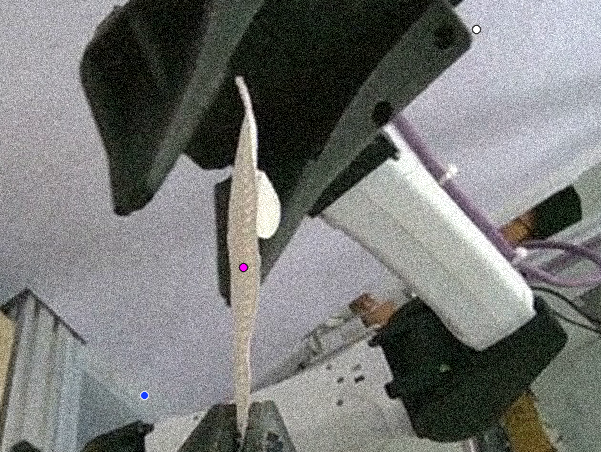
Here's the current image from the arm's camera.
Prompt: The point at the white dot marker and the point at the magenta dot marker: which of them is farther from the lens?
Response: the point at the white dot marker

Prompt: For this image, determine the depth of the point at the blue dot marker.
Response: 92.3 centimeters

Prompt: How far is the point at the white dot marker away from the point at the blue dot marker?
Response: 57.8 centimeters

